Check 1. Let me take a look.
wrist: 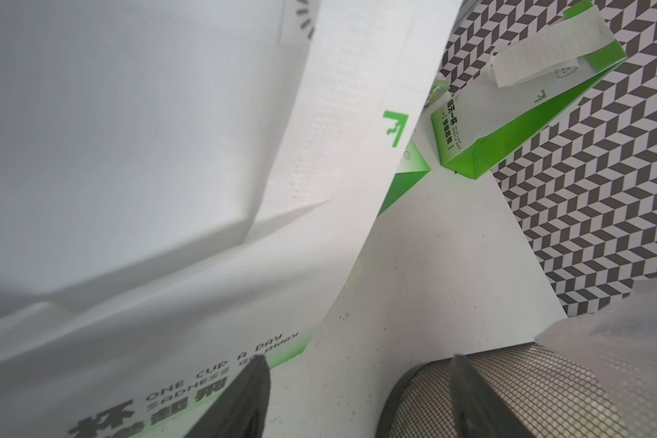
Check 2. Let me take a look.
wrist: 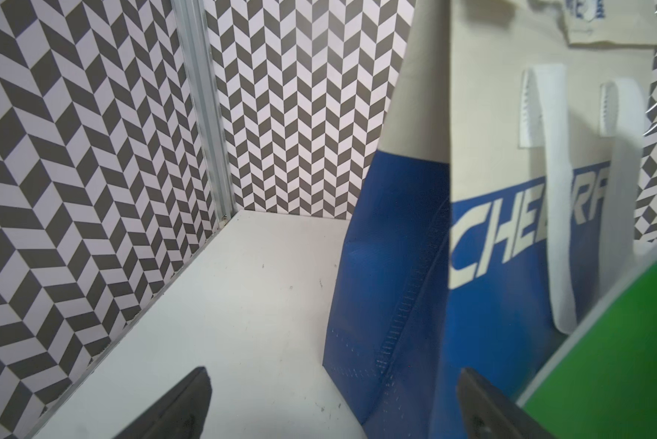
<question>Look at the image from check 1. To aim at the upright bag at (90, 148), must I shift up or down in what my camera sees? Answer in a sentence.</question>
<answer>In the wrist camera image, pointing straight at the upright bag at (90, 148) requires the gripper to move up.</answer>
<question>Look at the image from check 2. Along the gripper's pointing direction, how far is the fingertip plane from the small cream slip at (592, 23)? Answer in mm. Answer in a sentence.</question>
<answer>The forward offset of the small cream slip at (592, 23) from the gripper's fingertips along the gripper's pointing direction is 68 millimeters.</answer>
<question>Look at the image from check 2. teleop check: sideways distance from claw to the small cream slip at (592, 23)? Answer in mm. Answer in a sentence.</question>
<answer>For the fingers to line up with the small cream slip at (592, 23), the hand should shift 112 millimeters to the right.</answer>
